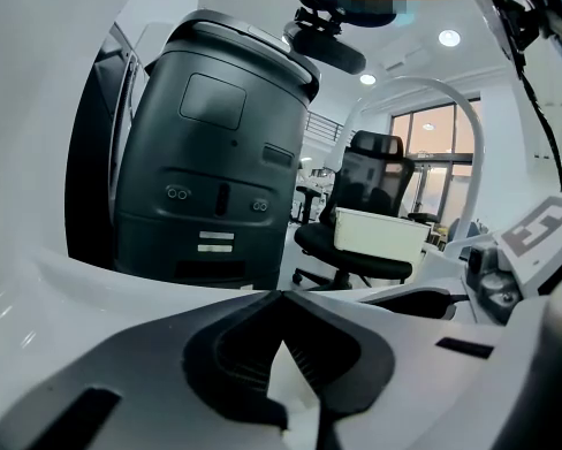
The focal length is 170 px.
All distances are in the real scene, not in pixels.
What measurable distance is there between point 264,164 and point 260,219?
16.6 centimetres

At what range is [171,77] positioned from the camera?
29.0 centimetres

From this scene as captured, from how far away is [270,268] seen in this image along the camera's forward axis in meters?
0.618

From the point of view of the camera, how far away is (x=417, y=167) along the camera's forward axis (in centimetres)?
418.5

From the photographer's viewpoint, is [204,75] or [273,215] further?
[273,215]

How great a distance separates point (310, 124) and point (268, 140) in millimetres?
5850

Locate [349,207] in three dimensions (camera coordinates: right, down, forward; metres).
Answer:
(0.414, -0.100, 1.003)

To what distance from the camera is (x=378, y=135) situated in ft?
3.200

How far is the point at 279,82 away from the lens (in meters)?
0.417

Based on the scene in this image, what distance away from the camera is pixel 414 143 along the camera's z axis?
4229mm

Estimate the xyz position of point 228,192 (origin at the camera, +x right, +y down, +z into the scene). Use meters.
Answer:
(-0.139, -0.084, 0.443)

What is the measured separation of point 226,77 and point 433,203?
17.836ft

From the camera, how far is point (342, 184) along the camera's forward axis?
3.400ft

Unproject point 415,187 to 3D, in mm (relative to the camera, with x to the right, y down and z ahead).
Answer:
(3933, -1030, 4265)

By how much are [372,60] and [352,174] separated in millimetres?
5302

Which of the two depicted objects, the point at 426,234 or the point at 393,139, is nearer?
the point at 426,234

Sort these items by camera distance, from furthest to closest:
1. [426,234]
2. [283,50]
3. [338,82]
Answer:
[338,82] > [426,234] > [283,50]

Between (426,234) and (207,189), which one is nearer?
(207,189)

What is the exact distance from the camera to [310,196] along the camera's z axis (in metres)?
0.872

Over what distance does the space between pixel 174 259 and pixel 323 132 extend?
632.8 cm

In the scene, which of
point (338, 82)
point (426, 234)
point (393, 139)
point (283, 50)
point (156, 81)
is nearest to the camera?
point (156, 81)

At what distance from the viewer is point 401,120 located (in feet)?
15.064

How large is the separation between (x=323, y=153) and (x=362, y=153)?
207.58 inches
